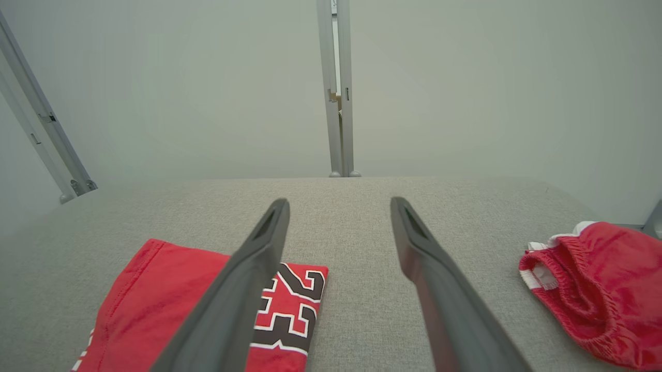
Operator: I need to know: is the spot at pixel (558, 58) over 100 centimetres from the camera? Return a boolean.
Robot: False
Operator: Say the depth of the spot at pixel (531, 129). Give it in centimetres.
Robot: 70.8 centimetres.
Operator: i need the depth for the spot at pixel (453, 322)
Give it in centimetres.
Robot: 6.1 centimetres.
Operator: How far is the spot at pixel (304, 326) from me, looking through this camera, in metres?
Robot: 0.228 metres.
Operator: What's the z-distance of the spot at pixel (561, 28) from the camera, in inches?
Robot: 23.0 inches.
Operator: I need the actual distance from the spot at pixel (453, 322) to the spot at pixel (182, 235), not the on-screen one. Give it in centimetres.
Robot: 41.8 centimetres.
